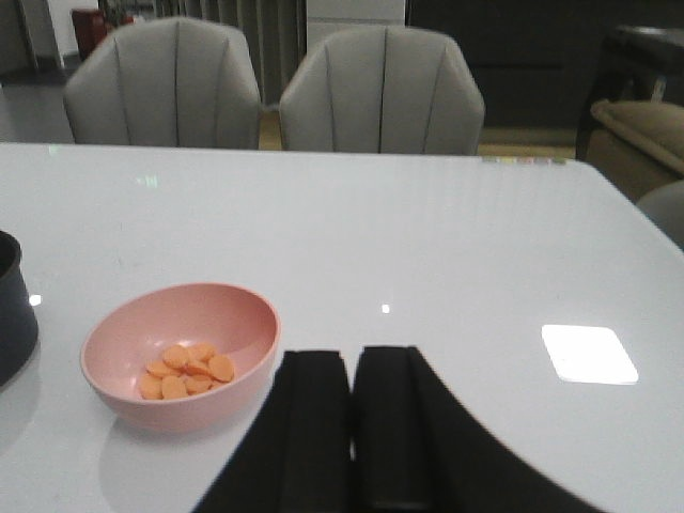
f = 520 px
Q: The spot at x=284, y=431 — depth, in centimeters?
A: About 8.3 centimeters.
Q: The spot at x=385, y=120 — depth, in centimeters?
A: About 131.1 centimeters.
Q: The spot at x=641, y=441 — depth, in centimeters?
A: About 37.0 centimeters.
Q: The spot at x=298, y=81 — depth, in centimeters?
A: About 123.1 centimeters.
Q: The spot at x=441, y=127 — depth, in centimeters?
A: About 124.0 centimeters.
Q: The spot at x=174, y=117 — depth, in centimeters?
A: About 138.7 centimeters.
